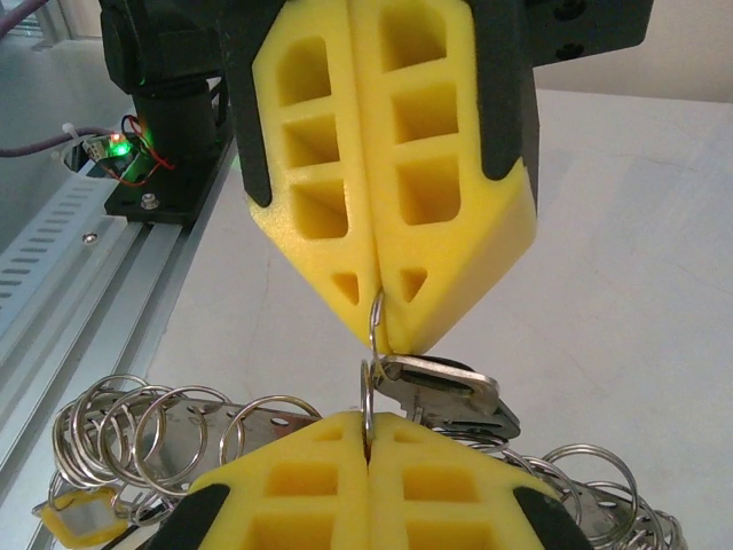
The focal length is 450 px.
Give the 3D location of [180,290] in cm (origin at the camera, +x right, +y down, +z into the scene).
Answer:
(-12.1, 1.0, 29.6)

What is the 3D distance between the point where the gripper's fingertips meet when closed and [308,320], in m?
0.194

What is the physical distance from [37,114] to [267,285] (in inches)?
14.10

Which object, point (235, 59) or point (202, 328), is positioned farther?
point (202, 328)

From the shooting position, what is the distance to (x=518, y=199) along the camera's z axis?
6.9 centimetres

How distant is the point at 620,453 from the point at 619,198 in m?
0.270

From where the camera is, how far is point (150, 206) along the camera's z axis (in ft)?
1.121

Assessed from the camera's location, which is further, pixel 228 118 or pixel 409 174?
pixel 228 118

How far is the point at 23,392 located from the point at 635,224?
1.498ft

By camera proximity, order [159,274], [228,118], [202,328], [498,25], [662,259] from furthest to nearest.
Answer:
[228,118] → [662,259] → [159,274] → [202,328] → [498,25]

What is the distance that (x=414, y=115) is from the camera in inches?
2.97

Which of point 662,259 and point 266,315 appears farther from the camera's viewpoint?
point 662,259

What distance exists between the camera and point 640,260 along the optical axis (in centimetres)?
35.3

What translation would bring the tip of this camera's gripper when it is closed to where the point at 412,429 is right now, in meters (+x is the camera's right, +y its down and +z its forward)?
(0.008, -0.005, -0.011)

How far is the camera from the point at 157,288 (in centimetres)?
29.7

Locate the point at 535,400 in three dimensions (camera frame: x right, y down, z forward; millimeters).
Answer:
(97, 71, 253)

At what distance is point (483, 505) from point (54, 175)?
1.446ft

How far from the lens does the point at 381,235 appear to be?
0.078 metres

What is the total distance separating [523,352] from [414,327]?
22.1 centimetres

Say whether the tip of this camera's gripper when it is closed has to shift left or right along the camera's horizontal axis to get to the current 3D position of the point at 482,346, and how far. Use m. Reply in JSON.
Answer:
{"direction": "right", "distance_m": 0.072}

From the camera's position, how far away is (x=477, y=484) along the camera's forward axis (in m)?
0.066

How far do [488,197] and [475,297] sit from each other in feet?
0.081

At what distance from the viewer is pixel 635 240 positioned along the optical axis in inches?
14.70

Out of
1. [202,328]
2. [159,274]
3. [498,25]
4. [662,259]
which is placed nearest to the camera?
[498,25]

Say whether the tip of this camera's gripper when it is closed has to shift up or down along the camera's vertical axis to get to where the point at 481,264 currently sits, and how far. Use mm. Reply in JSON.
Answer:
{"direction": "up", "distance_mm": 35}

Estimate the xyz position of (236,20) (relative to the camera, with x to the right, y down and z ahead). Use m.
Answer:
(-0.023, -0.046, 0.081)

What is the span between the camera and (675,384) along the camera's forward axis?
26.8 cm
